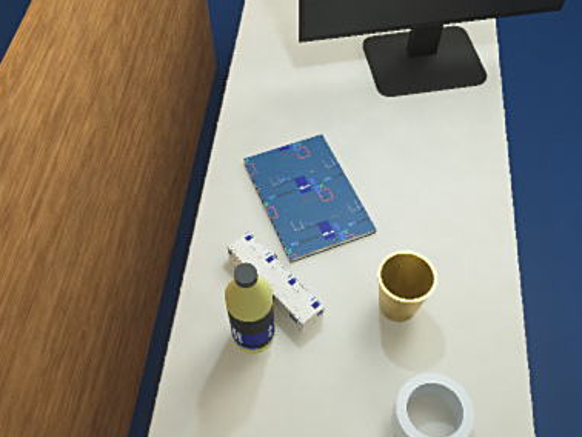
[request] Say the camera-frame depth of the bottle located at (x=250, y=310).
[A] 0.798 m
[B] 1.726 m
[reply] [A]
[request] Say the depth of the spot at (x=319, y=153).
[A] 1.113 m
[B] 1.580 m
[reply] [A]
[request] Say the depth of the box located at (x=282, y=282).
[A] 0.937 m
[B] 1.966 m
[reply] [A]
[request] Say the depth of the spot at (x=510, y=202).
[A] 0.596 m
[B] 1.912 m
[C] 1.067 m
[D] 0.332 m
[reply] [C]
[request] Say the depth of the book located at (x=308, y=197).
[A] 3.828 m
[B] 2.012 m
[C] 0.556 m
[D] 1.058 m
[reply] [D]
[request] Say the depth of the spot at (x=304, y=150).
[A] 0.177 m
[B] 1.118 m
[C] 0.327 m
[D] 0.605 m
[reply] [B]
